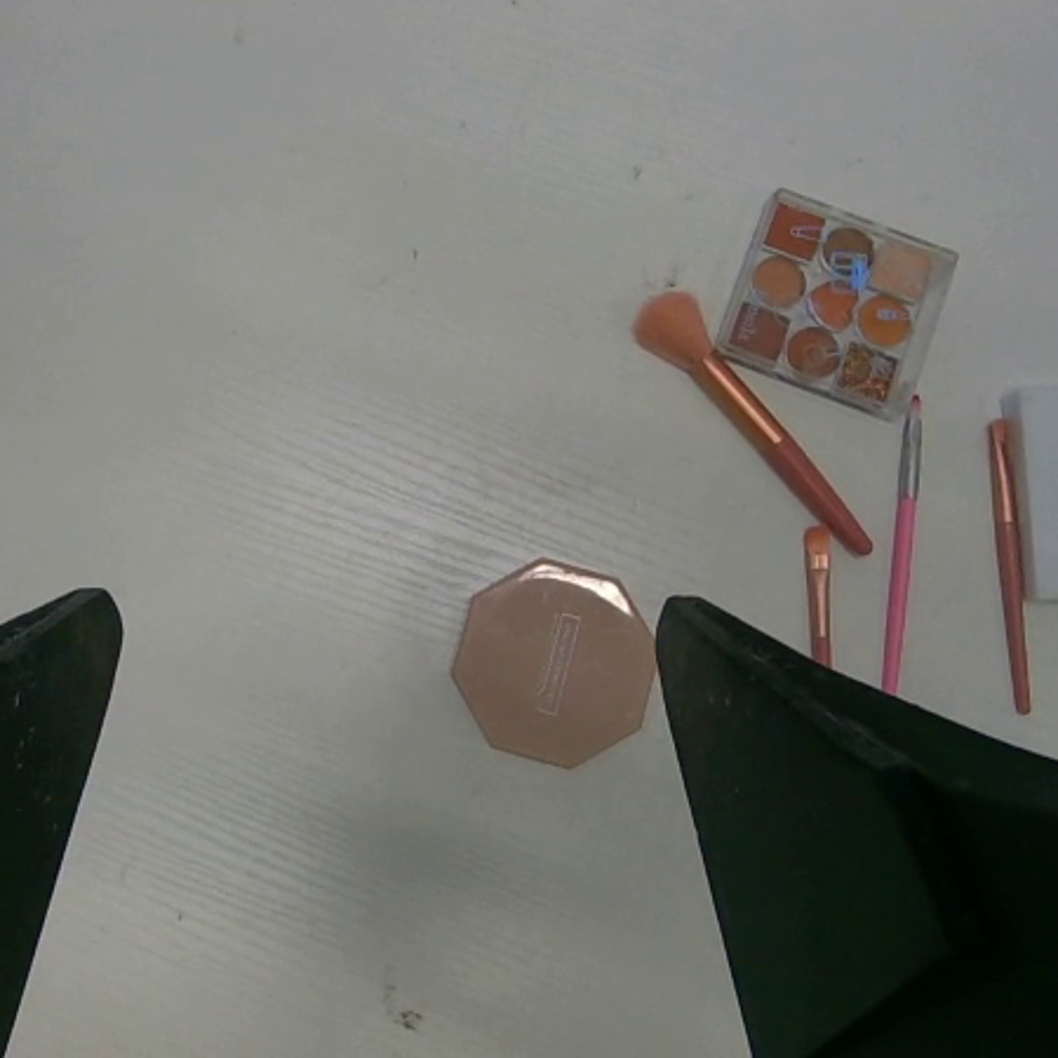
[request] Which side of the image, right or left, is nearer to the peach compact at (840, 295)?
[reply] right
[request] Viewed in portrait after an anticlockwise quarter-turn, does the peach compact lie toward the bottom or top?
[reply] top
